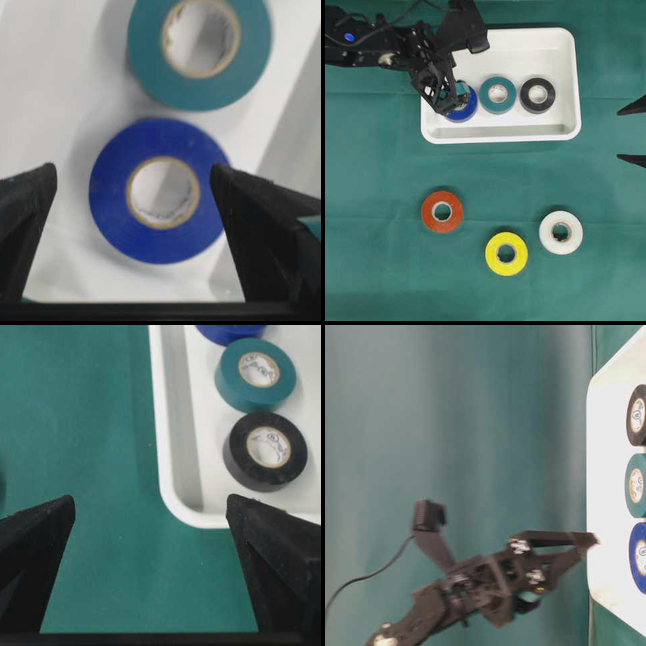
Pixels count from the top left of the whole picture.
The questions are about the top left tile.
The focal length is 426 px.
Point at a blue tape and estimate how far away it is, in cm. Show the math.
Pixel: (112, 201)
Endpoints: (151, 263), (163, 117)
Span in pixels = √((163 - 151)² + (263 - 117)²) = 146 px
Physical span ≈ 7.4 cm
Depth = focal length · physical span / span in pixels = 426 · 7.4 / 146 = 21.6 cm
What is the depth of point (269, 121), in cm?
23.0
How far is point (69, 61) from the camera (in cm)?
22.3
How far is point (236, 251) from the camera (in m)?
0.14
